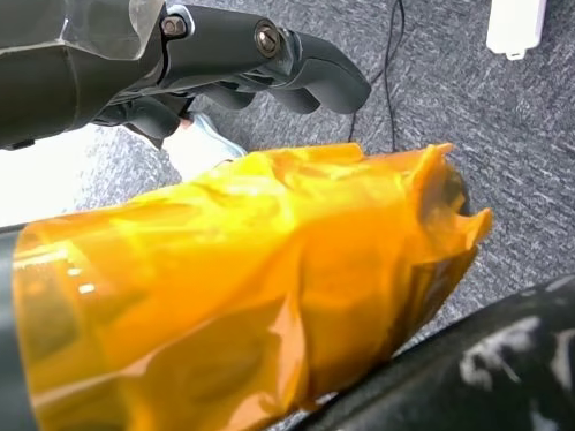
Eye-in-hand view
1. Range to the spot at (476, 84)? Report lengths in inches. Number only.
28.3
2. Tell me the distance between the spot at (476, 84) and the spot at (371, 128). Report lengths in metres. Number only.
0.163
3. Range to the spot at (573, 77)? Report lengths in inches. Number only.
25.2
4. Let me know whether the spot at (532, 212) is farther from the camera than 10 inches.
Yep.
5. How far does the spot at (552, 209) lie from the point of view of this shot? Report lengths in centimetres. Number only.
61.5
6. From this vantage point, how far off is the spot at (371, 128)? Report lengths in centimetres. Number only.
81.6
